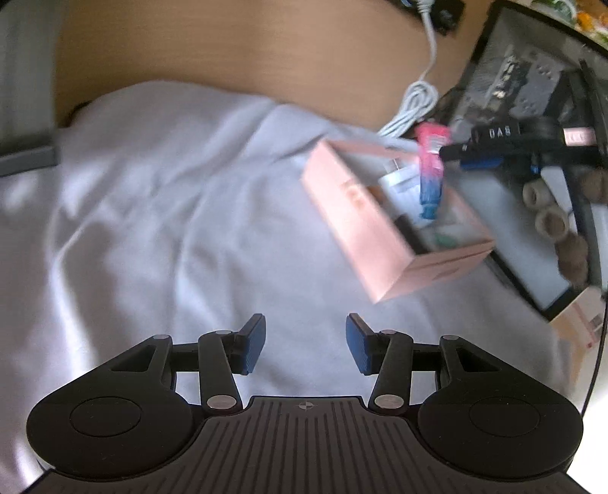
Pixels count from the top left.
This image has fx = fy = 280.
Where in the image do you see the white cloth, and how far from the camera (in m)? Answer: (171, 213), 0.27m
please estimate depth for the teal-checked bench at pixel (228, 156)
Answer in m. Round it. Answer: I can't find the teal-checked bench in this picture.
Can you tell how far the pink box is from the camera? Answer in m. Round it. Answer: roughly 0.29m
